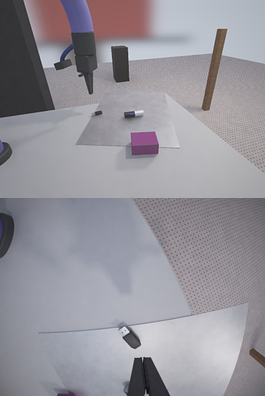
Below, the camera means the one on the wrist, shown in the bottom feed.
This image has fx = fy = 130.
(1) Say which is nearer to the lens: the plug located at (129, 337) or the point at (171, 381).
Solution: The plug located at (129, 337)
(2) What's the depth of the point at (100, 223) in this frame?
Solution: 15.7 centimetres
(3) What's the range from the camera to the point at (132, 228)?
Solution: 16.0 centimetres
(4) What's the distance to the point at (128, 278) from the camera position?
Solution: 17.4 centimetres
